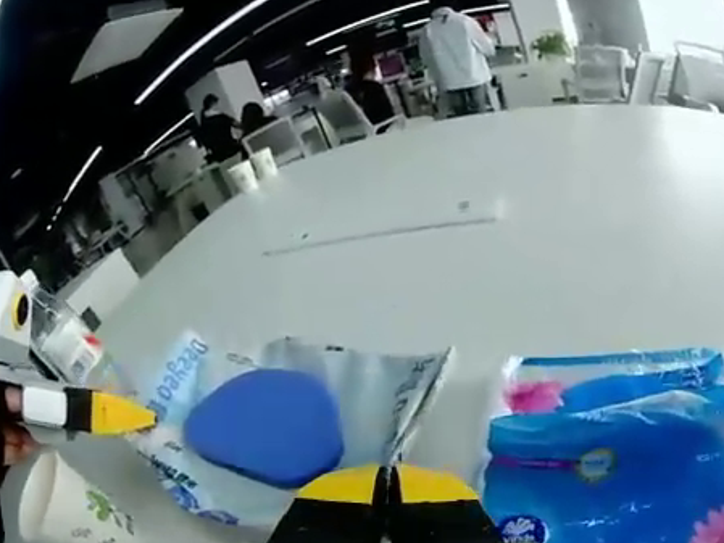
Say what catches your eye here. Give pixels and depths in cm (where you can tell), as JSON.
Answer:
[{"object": "tissue pack", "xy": [634, 456], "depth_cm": 8.5}, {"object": "paper cup", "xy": [92, 518]}]

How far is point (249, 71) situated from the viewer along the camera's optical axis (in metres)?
4.982

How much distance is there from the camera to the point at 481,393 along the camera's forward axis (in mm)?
160

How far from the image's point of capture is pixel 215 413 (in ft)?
0.610

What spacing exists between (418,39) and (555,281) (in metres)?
2.691

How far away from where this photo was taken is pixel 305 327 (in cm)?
26.7

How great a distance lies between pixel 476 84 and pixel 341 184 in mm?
2216

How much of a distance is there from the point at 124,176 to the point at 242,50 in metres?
2.777

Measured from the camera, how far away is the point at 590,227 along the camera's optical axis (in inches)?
9.45

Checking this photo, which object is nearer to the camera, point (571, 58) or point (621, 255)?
point (621, 255)

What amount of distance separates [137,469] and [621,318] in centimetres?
36.7

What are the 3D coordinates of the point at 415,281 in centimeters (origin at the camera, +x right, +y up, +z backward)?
(4.2, -0.7, -26.6)

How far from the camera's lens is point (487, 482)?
4.30 inches

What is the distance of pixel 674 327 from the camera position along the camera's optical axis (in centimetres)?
13.4

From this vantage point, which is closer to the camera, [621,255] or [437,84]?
[621,255]

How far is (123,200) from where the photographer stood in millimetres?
4406

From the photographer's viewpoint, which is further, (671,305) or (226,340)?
(226,340)

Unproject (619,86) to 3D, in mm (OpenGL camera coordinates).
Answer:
(2021, 1623, -1867)
